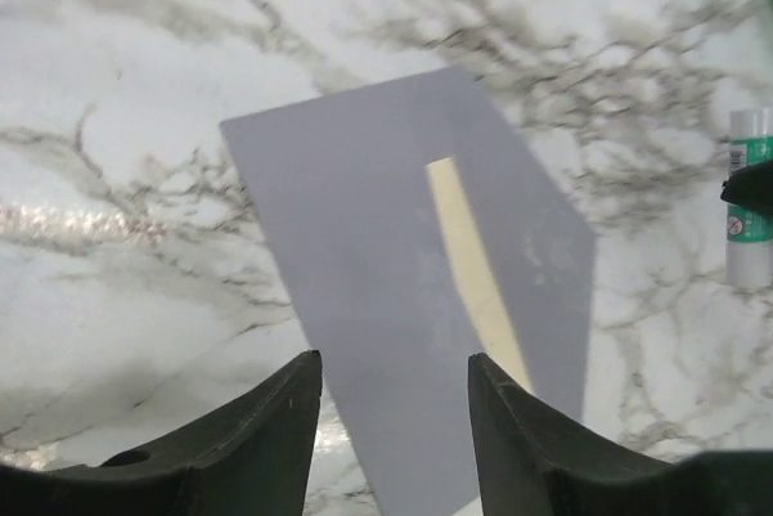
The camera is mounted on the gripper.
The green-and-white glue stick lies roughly 0.195 meters from the fingertips.
